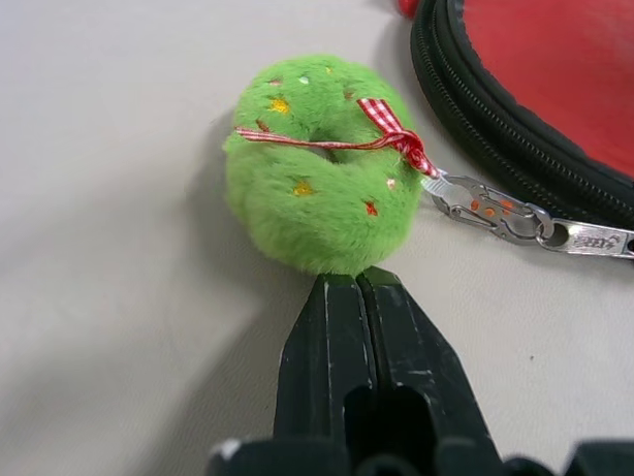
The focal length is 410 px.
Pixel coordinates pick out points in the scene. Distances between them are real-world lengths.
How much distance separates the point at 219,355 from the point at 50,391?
0.040 metres

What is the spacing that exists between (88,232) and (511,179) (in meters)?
0.124

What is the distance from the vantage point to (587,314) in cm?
11.0

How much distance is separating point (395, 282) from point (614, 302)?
73 mm

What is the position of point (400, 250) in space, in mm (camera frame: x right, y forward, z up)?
(24, 117, -4)

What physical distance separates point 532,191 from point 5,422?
0.147 metres

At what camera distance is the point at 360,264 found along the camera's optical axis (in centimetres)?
9.0

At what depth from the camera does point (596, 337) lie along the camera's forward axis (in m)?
0.107

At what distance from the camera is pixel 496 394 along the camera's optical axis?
98mm

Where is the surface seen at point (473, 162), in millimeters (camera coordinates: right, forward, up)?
(50, 129, 24)

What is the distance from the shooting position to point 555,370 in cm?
10.2

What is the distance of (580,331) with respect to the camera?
0.352 feet

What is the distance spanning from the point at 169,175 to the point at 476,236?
0.095 metres

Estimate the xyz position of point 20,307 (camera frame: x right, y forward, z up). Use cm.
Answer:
(-7.7, 10.5, -1.8)

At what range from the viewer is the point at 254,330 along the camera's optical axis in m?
0.102

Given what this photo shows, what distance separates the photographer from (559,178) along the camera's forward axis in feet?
0.364

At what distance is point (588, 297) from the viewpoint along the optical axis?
0.112 metres

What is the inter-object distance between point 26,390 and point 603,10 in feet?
0.790
